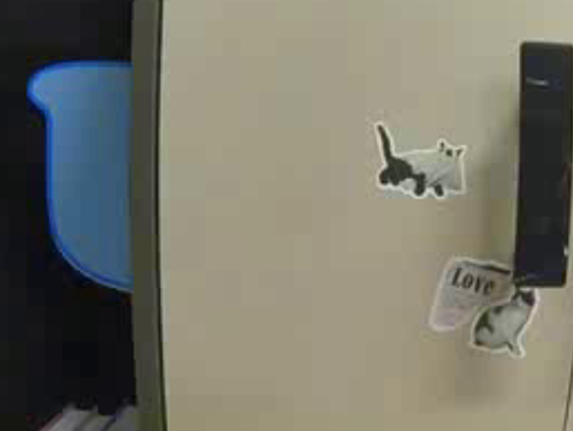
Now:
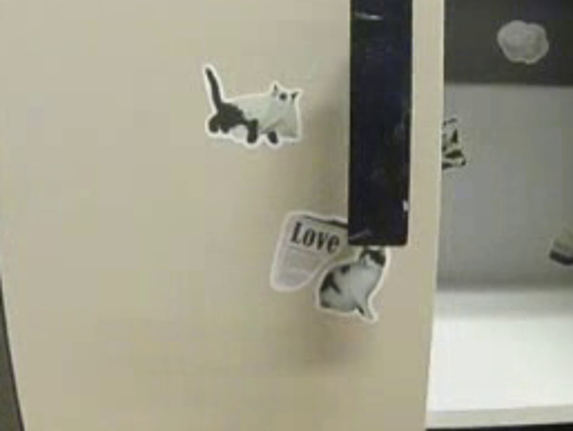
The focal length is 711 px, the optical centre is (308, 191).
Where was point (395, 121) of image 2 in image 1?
[559, 177]
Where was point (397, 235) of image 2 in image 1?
[557, 279]
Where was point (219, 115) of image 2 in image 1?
[389, 168]
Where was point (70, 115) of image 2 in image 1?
[242, 163]
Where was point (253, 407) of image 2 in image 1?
out of view
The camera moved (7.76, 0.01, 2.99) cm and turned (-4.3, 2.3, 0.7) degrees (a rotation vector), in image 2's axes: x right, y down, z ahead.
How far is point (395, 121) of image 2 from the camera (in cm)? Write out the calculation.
Same point in image 1: (559, 177)
Lens distortion: too large to triangulate
Depth ≈ 33.9 cm
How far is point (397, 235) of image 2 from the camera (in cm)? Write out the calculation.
Same point in image 1: (557, 279)
Lens distortion: too large to triangulate
Depth ≈ 35.0 cm
